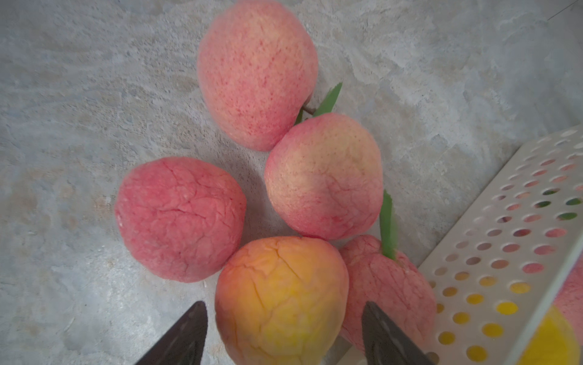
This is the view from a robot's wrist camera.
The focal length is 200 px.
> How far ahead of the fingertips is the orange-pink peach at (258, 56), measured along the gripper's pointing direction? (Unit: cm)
around 5.3 cm
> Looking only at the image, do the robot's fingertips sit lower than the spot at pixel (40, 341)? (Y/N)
N
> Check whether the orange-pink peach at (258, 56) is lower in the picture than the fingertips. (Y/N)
N
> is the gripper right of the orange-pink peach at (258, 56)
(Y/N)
Y
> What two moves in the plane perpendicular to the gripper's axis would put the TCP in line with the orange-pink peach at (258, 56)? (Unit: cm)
left 1.3 cm, up 9.9 cm
